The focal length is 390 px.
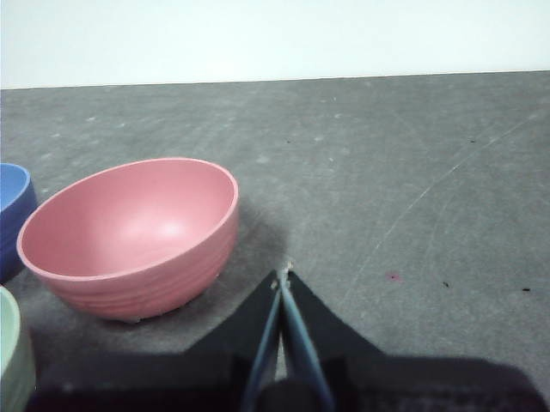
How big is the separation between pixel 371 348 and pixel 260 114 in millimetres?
563

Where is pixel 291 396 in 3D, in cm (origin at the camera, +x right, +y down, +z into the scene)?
(0.2, 3.4, 6.8)

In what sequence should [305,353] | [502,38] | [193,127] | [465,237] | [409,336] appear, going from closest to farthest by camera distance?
[305,353]
[409,336]
[465,237]
[193,127]
[502,38]

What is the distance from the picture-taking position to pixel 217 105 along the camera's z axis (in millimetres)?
673

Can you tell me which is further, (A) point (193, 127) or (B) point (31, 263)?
(A) point (193, 127)

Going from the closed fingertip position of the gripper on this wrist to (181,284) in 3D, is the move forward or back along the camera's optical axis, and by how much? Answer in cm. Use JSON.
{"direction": "forward", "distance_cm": 10.9}

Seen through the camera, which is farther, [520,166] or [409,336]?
[520,166]

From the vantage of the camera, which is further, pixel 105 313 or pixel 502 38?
pixel 502 38

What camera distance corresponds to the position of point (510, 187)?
1.240 feet

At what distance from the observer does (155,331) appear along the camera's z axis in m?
0.275

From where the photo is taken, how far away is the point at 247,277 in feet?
1.019

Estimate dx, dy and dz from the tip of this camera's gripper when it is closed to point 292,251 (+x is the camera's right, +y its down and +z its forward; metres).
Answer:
(0.009, 0.014, 0.198)

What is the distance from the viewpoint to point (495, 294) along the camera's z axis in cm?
27.2

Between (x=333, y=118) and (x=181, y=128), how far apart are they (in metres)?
0.231

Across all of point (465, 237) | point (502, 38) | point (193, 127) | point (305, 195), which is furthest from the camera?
point (502, 38)

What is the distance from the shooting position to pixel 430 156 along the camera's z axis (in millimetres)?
444

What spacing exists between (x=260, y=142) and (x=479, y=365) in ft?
1.592

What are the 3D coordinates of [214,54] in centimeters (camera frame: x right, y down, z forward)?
(-13.3, -29.7, 76.6)

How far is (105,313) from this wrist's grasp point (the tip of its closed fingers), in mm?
157

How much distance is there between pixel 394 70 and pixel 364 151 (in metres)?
0.323

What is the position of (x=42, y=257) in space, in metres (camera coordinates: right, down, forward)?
(-0.162, 0.036, 0.263)

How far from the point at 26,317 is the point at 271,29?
0.614 meters

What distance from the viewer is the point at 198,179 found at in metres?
0.329

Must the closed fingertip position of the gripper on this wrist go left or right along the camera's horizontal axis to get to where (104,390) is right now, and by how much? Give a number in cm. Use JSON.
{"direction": "left", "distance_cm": 2.4}

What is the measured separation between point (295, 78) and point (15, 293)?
59.9 cm

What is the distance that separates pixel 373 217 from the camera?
0.360 metres

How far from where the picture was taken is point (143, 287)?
227mm
